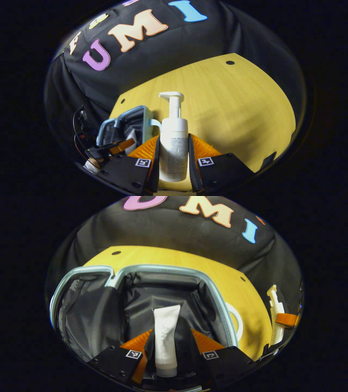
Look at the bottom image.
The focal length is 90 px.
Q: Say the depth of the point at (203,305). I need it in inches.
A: 8.6 in.
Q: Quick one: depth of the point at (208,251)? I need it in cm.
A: 48.4 cm.
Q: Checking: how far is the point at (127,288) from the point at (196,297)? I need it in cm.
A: 19.1 cm.
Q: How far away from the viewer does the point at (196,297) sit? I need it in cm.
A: 24.3 cm.
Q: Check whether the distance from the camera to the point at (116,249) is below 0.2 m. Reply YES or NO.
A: NO.
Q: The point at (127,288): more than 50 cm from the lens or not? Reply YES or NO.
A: NO.
